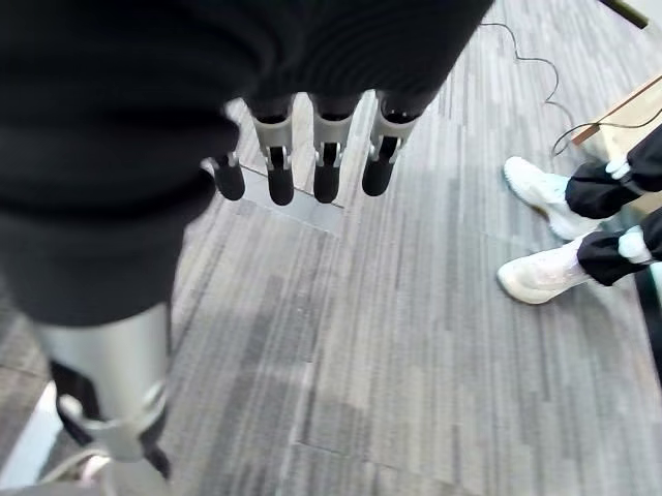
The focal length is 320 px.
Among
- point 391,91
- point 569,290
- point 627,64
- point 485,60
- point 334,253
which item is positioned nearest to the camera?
point 391,91

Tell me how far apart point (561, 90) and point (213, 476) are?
5.162ft

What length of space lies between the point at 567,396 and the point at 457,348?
25.8 cm

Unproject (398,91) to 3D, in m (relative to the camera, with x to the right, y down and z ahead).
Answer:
(0.019, -0.045, 0.084)

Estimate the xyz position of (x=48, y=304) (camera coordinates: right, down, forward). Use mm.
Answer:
(-59, 8, 69)

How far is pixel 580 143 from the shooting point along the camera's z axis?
1071 millimetres

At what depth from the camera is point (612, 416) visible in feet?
2.224

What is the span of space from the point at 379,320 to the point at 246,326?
24.9cm

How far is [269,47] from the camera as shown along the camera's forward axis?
0.059 metres

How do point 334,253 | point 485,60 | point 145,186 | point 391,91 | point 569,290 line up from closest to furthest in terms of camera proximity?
point 145,186 < point 391,91 < point 334,253 < point 569,290 < point 485,60

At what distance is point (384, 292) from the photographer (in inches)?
25.73

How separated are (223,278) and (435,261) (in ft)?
1.500

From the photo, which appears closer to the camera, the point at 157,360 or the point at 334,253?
the point at 157,360

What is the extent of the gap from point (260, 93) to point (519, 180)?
3.221 ft

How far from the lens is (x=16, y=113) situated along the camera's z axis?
0.151 ft

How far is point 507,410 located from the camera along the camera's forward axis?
24.34 inches

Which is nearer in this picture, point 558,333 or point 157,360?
point 157,360

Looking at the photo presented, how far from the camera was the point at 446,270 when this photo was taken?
0.727 metres

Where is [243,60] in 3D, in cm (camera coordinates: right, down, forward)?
(-1.4, -3.6, 5.7)

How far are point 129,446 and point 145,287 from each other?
91 millimetres

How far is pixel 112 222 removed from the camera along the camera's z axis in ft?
0.192

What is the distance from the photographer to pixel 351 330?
0.598 meters

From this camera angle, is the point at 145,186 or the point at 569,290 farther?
the point at 569,290
